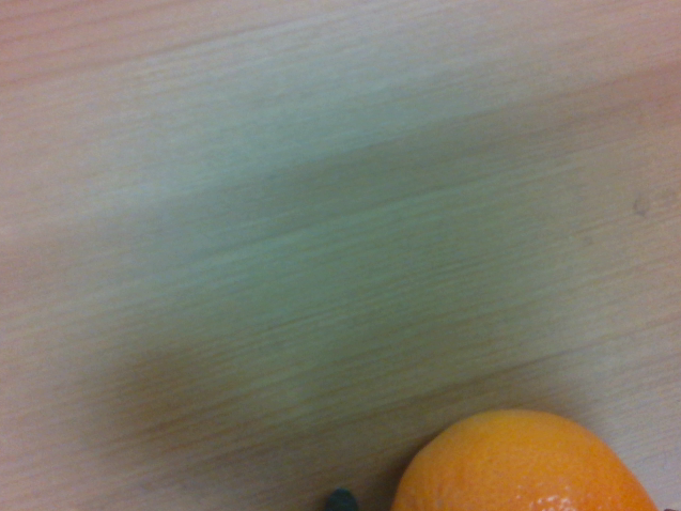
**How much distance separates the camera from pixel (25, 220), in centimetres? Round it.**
Approximately 15cm

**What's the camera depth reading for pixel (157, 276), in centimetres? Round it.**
Approximately 15cm

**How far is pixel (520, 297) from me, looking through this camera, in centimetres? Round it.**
Approximately 16cm

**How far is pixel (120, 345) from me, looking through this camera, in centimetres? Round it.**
Approximately 15cm

